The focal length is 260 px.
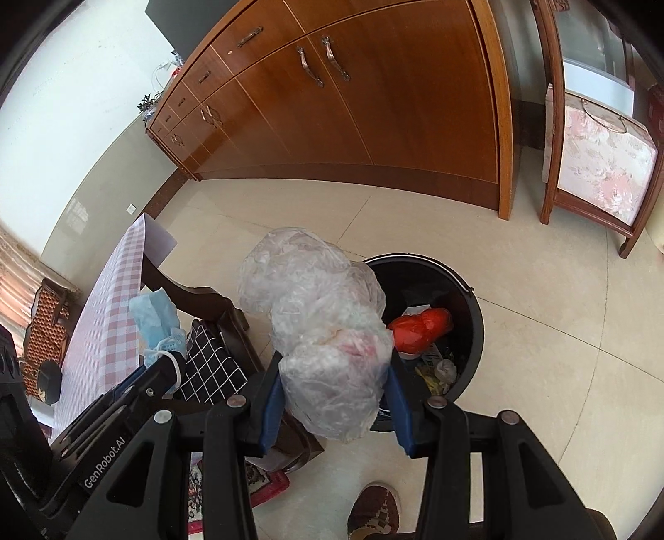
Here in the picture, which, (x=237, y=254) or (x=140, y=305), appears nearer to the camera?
(x=140, y=305)

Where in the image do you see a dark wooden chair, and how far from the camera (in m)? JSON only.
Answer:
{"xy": [194, 297], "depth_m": 0.606}

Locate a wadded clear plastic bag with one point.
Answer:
[319, 315]

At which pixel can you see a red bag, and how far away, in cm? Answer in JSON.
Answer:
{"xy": [421, 326], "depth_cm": 35.6}

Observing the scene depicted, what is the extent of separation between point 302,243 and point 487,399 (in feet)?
1.595

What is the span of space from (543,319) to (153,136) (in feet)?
8.801

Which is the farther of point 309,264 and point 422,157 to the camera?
point 422,157

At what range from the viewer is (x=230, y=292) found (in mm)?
897

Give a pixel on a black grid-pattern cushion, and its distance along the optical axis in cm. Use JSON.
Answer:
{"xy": [207, 371], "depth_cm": 56.3}

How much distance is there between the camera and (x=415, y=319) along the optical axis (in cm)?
36.8

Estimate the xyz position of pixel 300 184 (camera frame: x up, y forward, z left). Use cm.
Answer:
(44.2, 104.5, 14.9)

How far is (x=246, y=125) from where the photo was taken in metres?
0.852

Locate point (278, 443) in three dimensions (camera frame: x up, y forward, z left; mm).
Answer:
(-265, 365, 95)

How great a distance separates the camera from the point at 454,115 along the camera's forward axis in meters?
0.412

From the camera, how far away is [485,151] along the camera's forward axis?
17.45 inches

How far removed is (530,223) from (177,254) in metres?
1.689

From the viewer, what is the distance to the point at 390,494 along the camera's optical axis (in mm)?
358

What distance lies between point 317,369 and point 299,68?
2.410ft

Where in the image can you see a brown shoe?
(373, 509)

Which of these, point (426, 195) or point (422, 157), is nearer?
point (422, 157)

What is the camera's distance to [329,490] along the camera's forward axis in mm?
425

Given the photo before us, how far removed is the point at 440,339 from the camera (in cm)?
43.7
